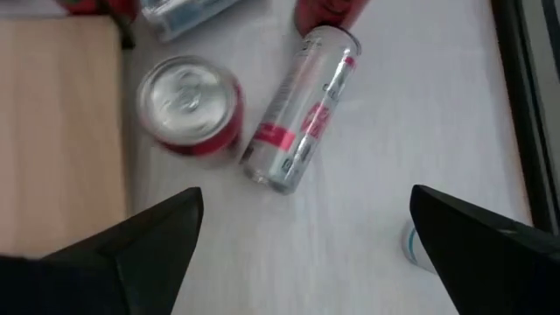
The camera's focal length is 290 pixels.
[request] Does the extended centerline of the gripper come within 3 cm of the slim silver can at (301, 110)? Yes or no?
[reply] yes
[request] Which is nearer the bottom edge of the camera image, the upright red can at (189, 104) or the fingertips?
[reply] The fingertips are nearer the bottom of the camera image than the upright red can at (189, 104).
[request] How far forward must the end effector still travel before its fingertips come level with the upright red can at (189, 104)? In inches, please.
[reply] Approx. 2.8 in.
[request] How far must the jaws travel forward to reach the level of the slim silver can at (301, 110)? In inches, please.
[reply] 5.6 in along the approach axis.
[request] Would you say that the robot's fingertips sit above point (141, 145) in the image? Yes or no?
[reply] No.
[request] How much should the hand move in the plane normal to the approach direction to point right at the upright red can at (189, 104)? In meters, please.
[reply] Go 0.063 m to the left and 0.026 m up.
